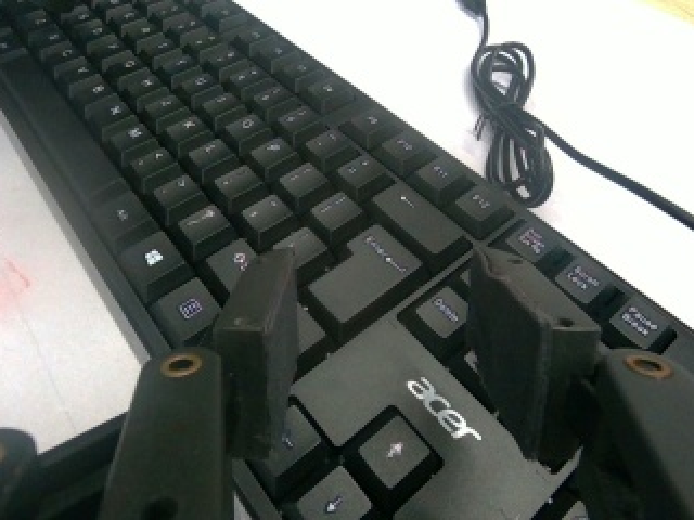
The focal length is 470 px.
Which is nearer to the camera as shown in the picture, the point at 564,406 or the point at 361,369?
the point at 564,406

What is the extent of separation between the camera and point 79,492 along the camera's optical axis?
59 millimetres

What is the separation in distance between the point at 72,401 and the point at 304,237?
0.282 ft

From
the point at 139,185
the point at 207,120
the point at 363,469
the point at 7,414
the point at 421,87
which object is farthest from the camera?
the point at 421,87

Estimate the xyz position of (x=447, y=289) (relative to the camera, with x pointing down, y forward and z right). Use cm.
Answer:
(0.9, 14.2, 3.0)

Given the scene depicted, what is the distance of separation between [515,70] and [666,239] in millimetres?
112

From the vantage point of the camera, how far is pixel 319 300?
0.14m

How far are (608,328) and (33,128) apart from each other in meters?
0.23

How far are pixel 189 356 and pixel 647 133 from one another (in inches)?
9.57

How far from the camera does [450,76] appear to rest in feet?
0.82

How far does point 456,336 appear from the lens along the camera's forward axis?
135 mm

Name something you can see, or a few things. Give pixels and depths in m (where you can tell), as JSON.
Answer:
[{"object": "keyboard", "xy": [209, 139], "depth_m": 0.184}, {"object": "cable", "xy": [512, 120]}]

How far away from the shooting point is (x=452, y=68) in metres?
0.26

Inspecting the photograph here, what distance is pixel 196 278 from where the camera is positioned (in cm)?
14.5

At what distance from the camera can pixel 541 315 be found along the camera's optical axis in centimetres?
7.4

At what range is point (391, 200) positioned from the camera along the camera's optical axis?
0.535 feet

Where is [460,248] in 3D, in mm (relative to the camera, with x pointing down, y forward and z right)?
(-4, 155, 37)

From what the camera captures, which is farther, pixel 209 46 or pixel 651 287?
pixel 209 46
